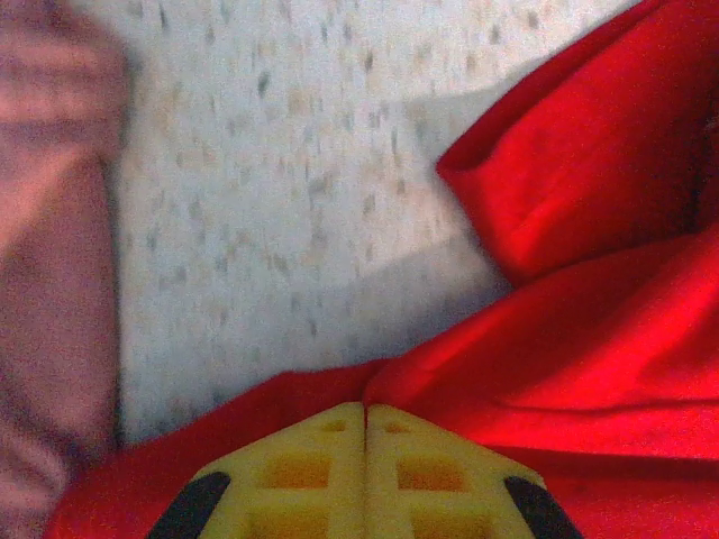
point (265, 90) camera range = 10 centimeters
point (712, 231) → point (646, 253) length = 1 centimeter
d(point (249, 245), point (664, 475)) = 11 centimeters
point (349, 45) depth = 10 centimeters
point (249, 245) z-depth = 10 centimeters
